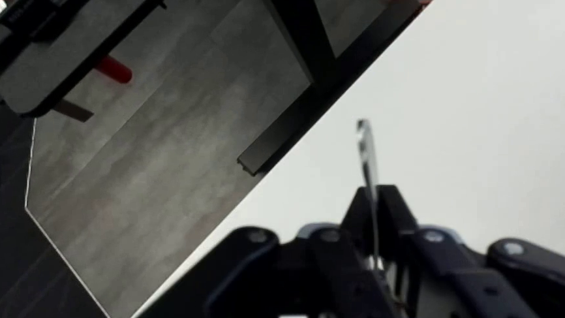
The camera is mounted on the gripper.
Is it the spot at column 8, row 247 or the spot at column 550, row 238 that's closer to the camera? That's the spot at column 550, row 238.
Looking at this photo, is the spot at column 186, row 6 or the spot at column 430, row 90 farther from where the picture was taken? I think the spot at column 186, row 6.
For this image, is the camera closer to the spot at column 98, row 138 or not, when compared with the spot at column 545, row 232? Return a boolean. False
Checking: how far is the spot at column 91, row 270 from my camera right now? No need to be exact. Maybe 1.4m.
Report the point-to-point distance between the spot at column 550, row 238 and the spot at column 91, row 270. No need to be exact. Somewhere around 1.3m.
Distance, the spot at column 186, row 6 to the spot at column 545, row 232? No need to be exact. I get 1.3m.
